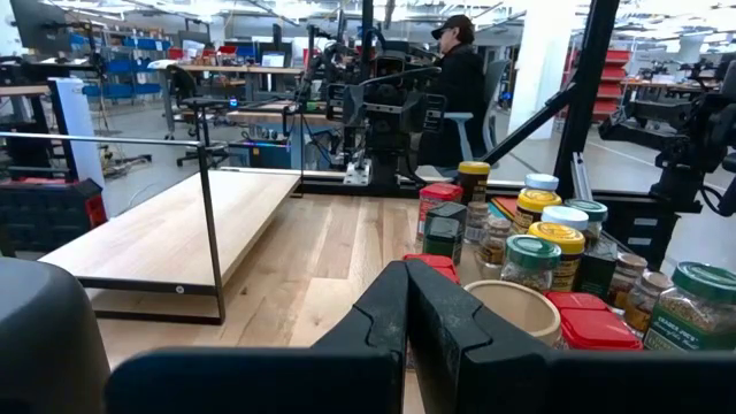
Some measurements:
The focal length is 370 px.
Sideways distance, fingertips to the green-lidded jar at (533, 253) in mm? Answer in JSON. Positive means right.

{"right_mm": 130}

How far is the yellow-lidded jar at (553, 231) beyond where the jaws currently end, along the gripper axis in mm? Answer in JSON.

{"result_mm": 240}

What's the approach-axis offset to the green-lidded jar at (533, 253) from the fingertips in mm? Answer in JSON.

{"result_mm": 194}

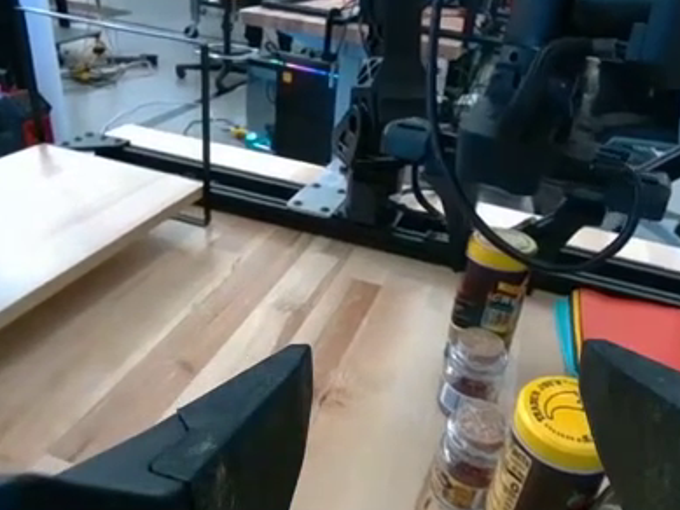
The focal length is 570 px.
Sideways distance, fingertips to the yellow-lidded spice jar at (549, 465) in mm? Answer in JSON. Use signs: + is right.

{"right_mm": 60}

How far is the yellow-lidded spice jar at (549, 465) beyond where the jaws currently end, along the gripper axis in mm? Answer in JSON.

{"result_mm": 107}

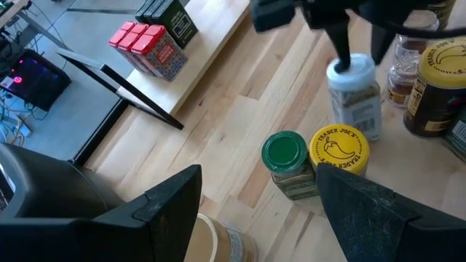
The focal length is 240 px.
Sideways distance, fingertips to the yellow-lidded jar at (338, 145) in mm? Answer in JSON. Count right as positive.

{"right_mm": 81}

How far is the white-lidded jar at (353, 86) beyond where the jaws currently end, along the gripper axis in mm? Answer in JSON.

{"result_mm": 136}

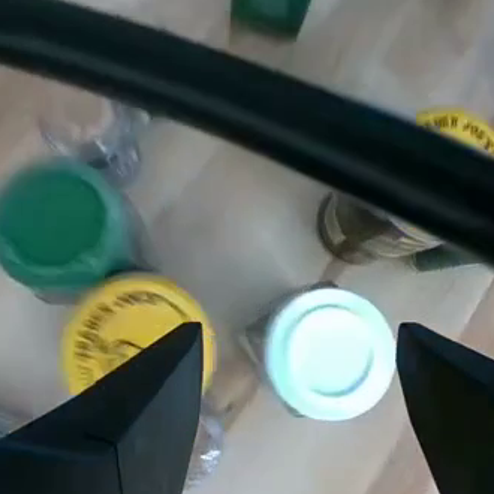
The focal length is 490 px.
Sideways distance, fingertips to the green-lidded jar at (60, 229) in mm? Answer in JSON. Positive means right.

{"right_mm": -76}

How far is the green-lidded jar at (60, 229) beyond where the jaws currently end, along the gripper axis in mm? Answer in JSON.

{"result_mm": 58}

